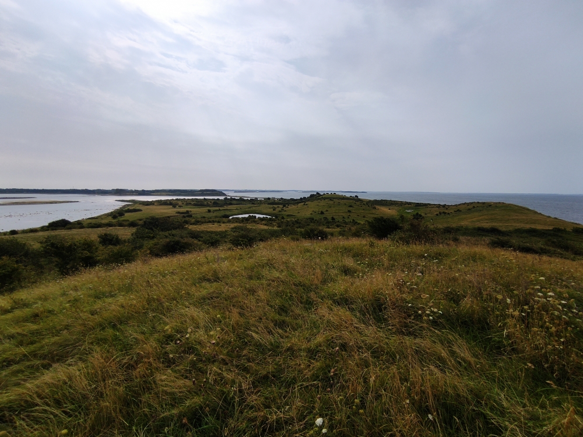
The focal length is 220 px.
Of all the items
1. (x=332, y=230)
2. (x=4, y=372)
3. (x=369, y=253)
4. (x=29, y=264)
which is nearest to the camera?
(x=4, y=372)

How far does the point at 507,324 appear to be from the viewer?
292 cm

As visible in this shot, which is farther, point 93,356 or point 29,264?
point 29,264

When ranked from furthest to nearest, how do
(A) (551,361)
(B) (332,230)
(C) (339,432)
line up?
(B) (332,230), (A) (551,361), (C) (339,432)

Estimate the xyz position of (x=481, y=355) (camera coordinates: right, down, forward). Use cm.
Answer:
(226, 163, 260)

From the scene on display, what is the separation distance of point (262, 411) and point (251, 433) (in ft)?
0.54

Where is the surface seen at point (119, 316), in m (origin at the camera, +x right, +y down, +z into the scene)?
(-3.05, 1.74, 3.88)

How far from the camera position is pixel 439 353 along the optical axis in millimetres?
2537

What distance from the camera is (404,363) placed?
2.42m

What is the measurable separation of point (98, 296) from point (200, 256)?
355cm

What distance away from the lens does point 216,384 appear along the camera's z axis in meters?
2.35

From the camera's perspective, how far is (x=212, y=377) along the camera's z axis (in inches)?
93.7

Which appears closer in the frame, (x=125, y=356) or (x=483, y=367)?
(x=483, y=367)

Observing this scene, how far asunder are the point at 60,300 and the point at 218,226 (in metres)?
47.8

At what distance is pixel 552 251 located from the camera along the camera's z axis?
18.2 metres

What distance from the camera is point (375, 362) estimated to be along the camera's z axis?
8.17 ft

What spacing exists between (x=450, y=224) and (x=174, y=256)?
168ft

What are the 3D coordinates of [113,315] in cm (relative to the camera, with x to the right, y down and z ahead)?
(-315, 172, 389)

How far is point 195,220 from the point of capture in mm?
64562

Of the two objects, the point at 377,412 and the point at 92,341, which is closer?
the point at 377,412

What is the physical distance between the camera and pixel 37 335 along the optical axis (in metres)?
3.64

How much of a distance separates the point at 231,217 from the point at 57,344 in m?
74.9

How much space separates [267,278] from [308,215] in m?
67.8
